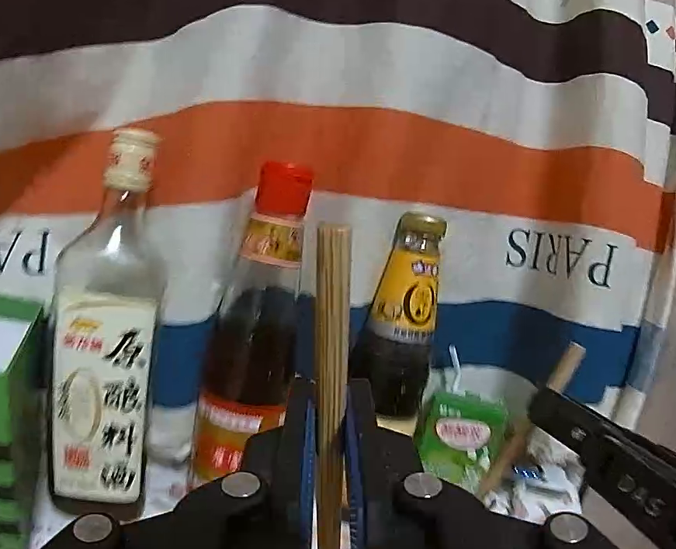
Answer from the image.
the spot at (203, 468) range from camera (centimetres): 30.2
straight-line distance the spot at (591, 445) to the spot at (374, 265) (centimetres): 21.4
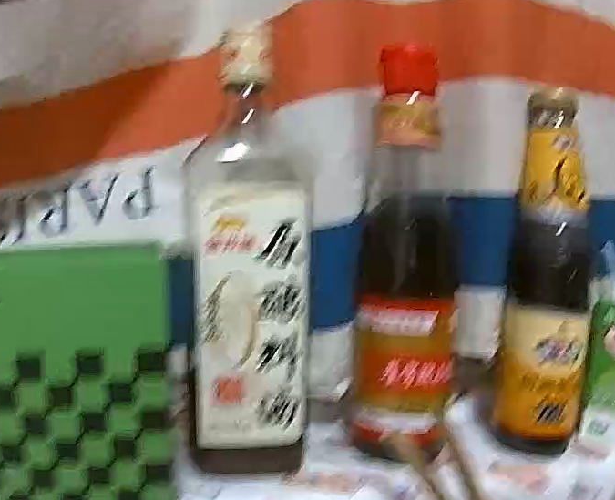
the spot at (57, 397) range from camera (centimetres): 21.5
straight-line distance the spot at (57, 397) to the spot at (208, 394) (centimetres): 9.3
